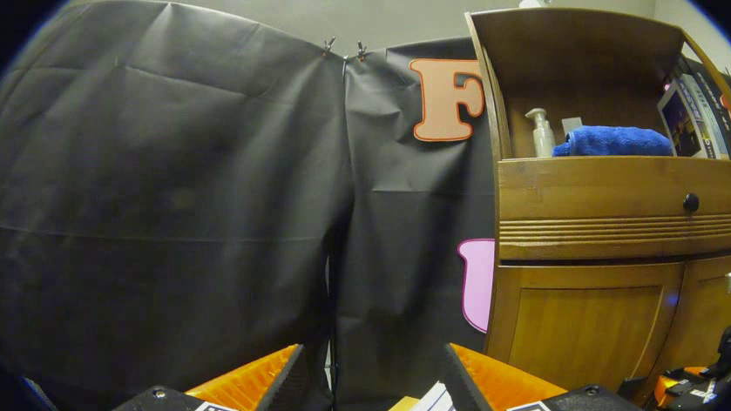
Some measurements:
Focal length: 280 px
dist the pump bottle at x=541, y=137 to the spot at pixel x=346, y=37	904 mm
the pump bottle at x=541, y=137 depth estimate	477 mm
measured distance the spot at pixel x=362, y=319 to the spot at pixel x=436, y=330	212 mm
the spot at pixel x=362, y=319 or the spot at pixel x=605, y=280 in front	the spot at pixel x=605, y=280
